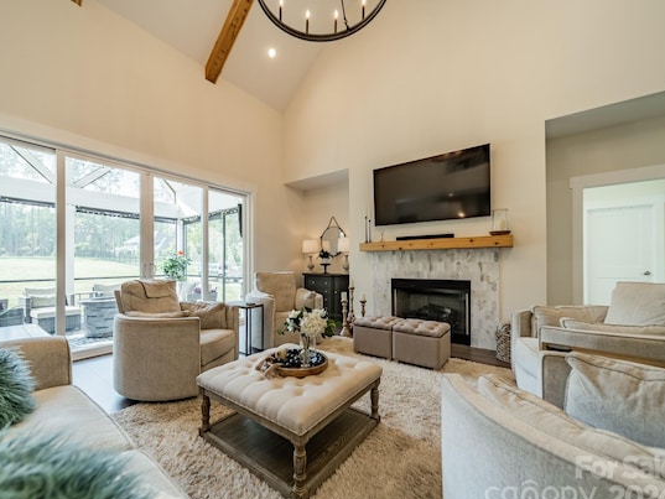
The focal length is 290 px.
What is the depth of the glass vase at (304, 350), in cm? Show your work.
Edge pixels: (304, 334), (306, 367)
Physical size ≈ 20.2 cm
Size in pixels = sqrt((306 - 304)^2 + (367 - 334)^2) = 33 px
Depth = focal length * physical size / size in pixels = 290 * 20.2 / 33 = 177.5 cm
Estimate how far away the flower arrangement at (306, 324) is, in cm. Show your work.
Edge pixels: (285, 322), (335, 325)
Physical size ≈ 31.4 cm
Size in pixels = sqrt((335 - 285)^2 + (325 - 322)^2) = 50 px
Depth = focal length * physical size / size in pixels = 290 * 31.4 / 50 = 182.1 cm
